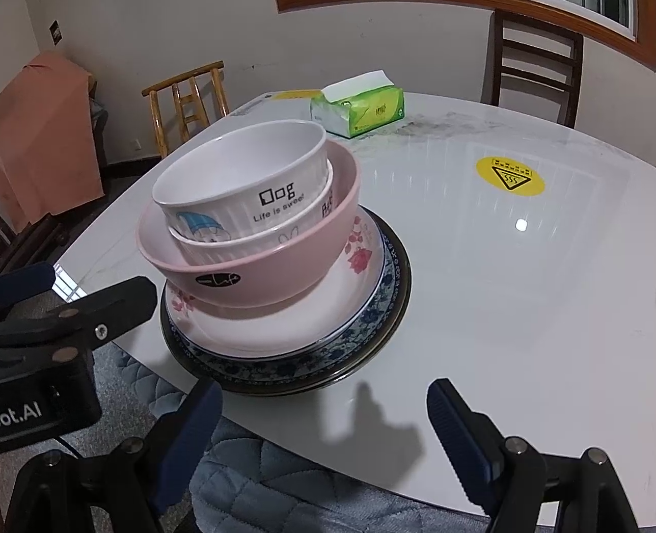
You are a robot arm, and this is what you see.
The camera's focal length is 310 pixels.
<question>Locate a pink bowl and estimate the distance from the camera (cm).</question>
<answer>(x=278, y=268), 15.2 centimeters</answer>
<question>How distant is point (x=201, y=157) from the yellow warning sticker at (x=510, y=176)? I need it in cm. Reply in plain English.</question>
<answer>About 36.0 centimeters apart.</answer>
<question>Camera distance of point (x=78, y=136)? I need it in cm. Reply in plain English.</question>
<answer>I'd say 141.0 centimeters.</answer>
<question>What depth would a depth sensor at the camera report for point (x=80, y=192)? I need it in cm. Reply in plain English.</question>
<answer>It's roughly 158.6 centimeters from the lens.</answer>
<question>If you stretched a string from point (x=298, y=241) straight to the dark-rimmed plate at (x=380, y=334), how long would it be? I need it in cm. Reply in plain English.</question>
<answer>About 8.5 centimeters.</answer>
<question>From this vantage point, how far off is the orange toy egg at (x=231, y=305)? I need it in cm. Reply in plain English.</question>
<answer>I don't see any orange toy egg in this image.</answer>
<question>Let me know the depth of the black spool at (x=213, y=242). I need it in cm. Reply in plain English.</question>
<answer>There isn't a black spool in this view.</answer>
